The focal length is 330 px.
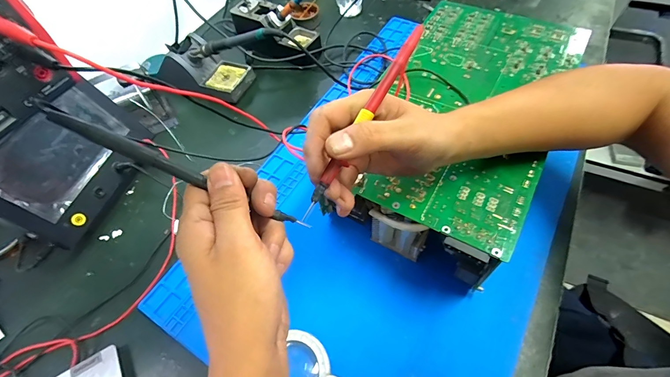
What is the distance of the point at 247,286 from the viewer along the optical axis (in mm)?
176

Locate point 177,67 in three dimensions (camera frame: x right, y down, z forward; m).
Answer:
(-0.286, -0.219, 0.593)

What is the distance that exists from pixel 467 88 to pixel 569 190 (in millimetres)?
196

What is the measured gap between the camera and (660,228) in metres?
1.221

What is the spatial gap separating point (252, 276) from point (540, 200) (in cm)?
39.4

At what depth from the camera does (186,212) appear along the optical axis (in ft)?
0.666

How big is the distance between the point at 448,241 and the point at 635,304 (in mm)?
1275

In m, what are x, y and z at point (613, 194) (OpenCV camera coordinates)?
(1.087, 0.021, 1.275)

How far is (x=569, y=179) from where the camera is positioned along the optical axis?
429mm

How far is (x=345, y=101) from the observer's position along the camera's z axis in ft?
0.788

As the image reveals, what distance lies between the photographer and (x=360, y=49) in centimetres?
66.2

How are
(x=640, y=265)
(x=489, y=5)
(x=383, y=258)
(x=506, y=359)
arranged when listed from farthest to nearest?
(x=640, y=265), (x=489, y=5), (x=383, y=258), (x=506, y=359)

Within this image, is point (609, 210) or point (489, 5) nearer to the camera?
point (489, 5)

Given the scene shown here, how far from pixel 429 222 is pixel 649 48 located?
234.5 centimetres

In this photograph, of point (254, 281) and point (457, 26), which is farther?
point (457, 26)

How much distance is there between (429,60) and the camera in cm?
44.0

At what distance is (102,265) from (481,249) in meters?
0.477

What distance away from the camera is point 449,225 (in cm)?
30.7

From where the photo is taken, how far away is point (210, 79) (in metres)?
0.615

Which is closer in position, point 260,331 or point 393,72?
point 260,331

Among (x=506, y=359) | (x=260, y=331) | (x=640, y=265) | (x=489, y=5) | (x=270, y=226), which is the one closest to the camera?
(x=260, y=331)

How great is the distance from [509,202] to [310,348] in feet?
0.827

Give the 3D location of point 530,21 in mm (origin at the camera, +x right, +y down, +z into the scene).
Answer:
(273, -233, 456)
